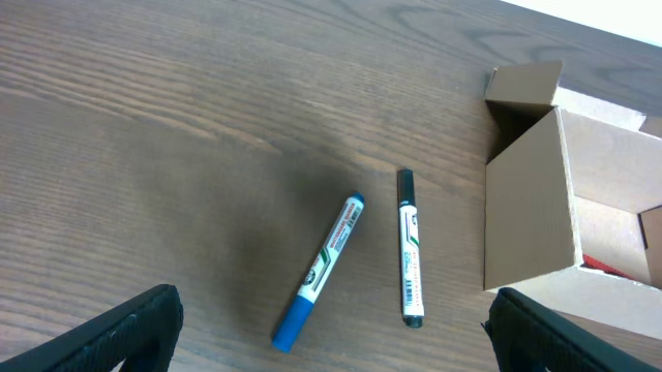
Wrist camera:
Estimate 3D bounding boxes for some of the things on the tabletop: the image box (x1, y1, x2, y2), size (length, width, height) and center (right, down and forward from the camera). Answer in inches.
1. black marker: [397, 169, 424, 328], [5.4, 0.7, 0.6], [2.6, 1.9, 11.5] in

